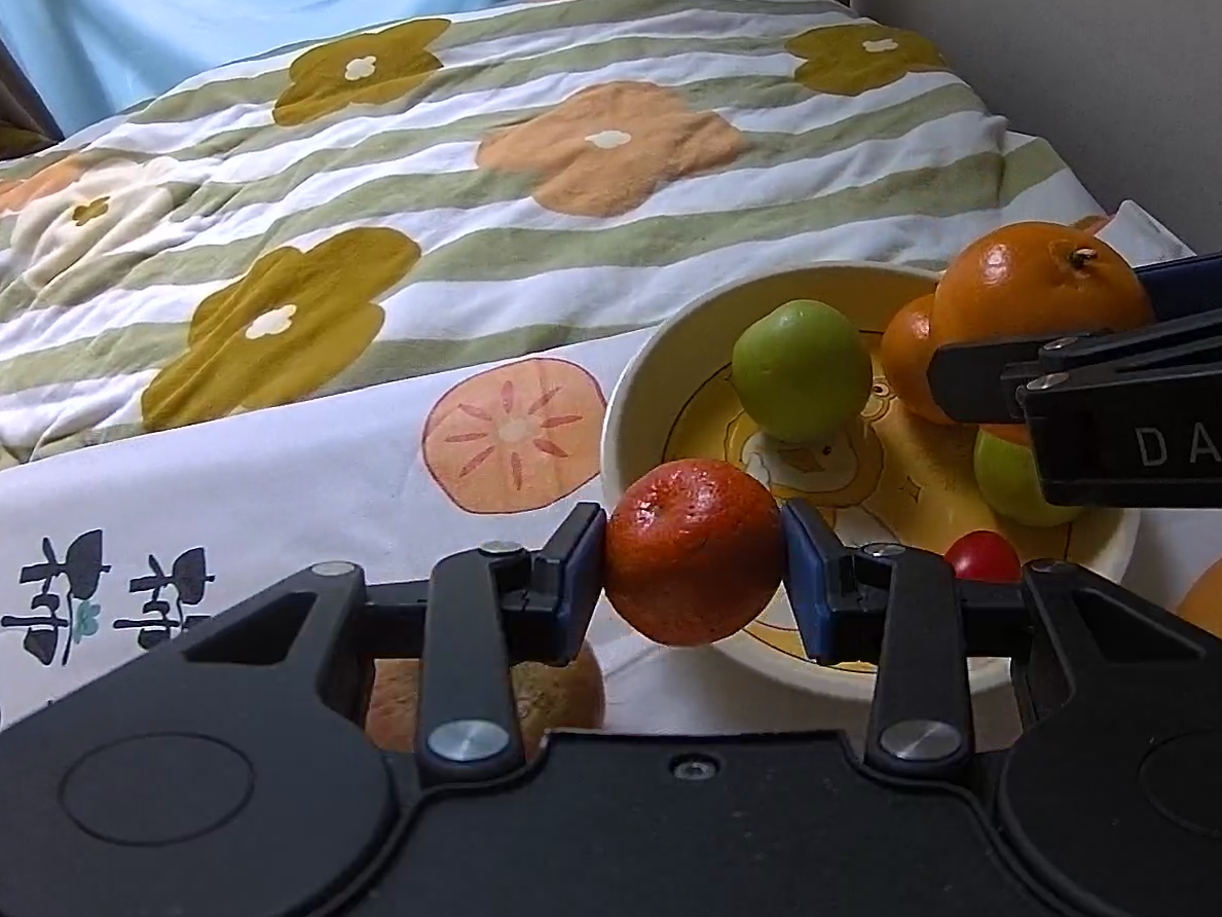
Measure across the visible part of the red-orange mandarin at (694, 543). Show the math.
Physical size: about 3.6 cm
Endpoints: (694, 457), (694, 647)
Size in the image = 647 - 457 = 190 px
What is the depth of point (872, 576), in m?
0.105
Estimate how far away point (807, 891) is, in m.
0.045
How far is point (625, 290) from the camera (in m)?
0.652
